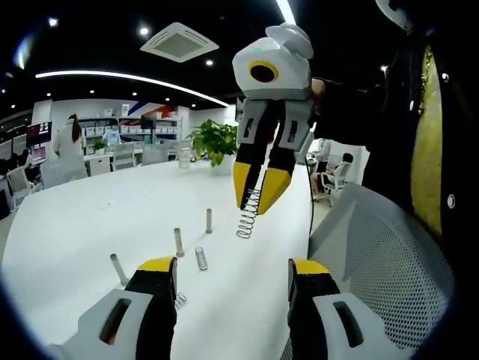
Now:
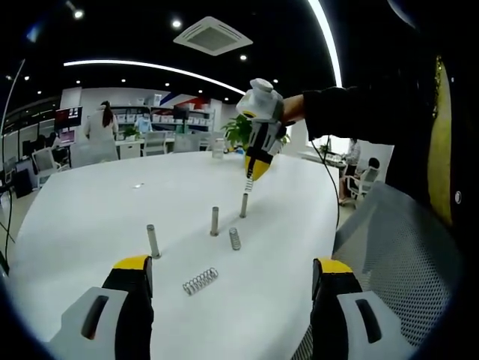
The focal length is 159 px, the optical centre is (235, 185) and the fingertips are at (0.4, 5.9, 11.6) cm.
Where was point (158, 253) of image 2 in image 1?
[126, 280]
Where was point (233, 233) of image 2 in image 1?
[199, 252]
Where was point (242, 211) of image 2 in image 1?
[207, 226]
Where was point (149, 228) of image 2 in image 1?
[112, 257]
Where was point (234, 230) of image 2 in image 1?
[200, 249]
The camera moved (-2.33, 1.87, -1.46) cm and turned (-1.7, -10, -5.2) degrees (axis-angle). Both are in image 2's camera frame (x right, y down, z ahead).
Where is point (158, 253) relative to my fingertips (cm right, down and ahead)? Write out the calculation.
In image 1: (126, 280)
Lens distortion: too large to triangulate
Depth by eye ≈ 21.3 cm
Right of the camera ≈ -12.2 cm
Down from the camera ≈ 10.6 cm
From the fingertips = (right, down, depth) - fingertips = (-12.2, 10.6, 21.3) - (0.4, 5.9, 11.6) = (-12.6, 4.7, 9.7) cm
Would the fingertips close on that exact spot? no
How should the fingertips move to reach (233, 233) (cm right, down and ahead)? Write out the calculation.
In image 1: (199, 252)
Lens distortion: too large to triangulate
Depth by eye ≈ 29.4 cm
Right of the camera ≈ -0.4 cm
Down from the camera ≈ 9.2 cm
From the fingertips = (right, down, depth) - fingertips = (-0.4, 9.2, 29.4) - (0.4, 5.9, 11.6) = (-0.8, 3.3, 17.8) cm
Would the fingertips close on that exact spot? no
